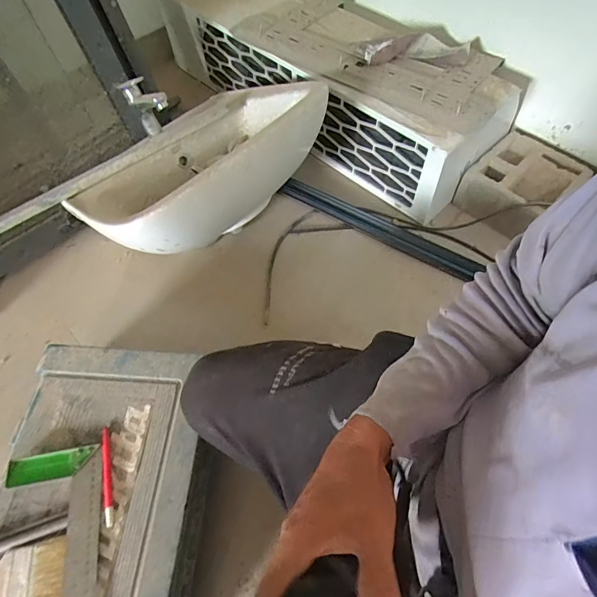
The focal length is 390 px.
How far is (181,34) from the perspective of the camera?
1031mm

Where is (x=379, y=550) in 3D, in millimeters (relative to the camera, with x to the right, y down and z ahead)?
(48, 150, 234)

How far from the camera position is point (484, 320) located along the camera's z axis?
0.335m

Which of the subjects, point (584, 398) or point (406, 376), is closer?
point (584, 398)

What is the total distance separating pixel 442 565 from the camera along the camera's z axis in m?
0.330

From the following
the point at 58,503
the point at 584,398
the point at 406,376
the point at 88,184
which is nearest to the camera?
the point at 584,398

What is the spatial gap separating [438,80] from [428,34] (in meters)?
0.130

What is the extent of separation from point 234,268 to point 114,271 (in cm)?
27.3

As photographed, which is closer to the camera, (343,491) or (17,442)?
(343,491)

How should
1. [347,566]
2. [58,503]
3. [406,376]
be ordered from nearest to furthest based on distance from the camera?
1. [347,566]
2. [406,376]
3. [58,503]

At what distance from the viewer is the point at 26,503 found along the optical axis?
0.547 metres

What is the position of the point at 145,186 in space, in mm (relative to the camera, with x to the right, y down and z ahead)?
(-310, -227, 797)

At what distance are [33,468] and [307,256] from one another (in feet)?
2.014

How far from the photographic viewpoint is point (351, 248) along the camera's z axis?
88.7 cm

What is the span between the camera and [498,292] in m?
0.339

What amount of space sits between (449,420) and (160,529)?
1.374 feet

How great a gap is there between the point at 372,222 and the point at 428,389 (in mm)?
649

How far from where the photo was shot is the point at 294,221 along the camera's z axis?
3.042ft

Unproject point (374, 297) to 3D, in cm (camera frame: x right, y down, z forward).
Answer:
(16.3, -0.3, 84.6)

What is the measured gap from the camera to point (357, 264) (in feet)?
2.873

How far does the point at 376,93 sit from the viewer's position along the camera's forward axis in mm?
797

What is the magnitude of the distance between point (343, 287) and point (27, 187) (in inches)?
27.36

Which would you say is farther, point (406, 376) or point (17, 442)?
point (17, 442)
